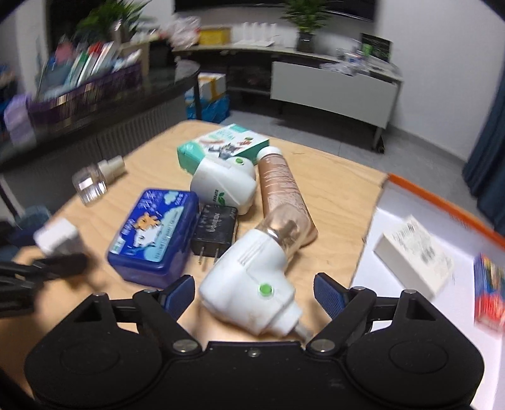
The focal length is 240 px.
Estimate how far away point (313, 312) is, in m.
0.17
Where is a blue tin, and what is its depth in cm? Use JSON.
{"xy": [150, 251], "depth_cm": 15.7}
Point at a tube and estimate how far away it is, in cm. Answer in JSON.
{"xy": [279, 188], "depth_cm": 23.3}
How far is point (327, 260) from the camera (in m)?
0.20
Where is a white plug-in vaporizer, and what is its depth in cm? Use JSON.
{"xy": [246, 289], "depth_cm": 12.9}
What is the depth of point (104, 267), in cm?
18.4
